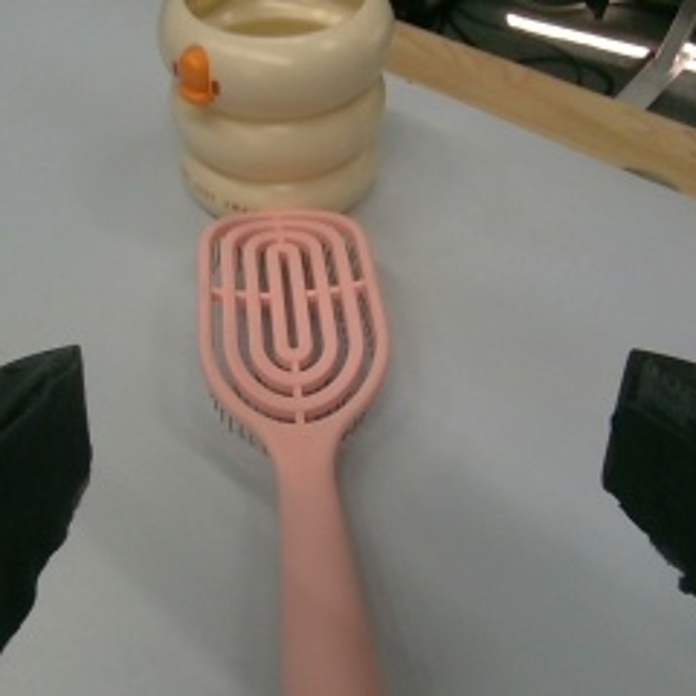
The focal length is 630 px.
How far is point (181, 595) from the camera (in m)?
0.216
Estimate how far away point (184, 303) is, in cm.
29.3
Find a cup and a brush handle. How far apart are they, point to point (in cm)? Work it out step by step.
Cup: at (276, 94), depth ≈ 25.2 cm
Brush handle: at (317, 552), depth ≈ 19.8 cm
Offset in the image plane ≈ 16.6 cm
Depth offset = 25.2 − 19.8 = 5.4 cm
Straight-line distance = √(offset in the image plane² + depth offset²) = √(16.6² + 5.4²) = 17.5 cm
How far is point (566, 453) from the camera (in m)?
0.246
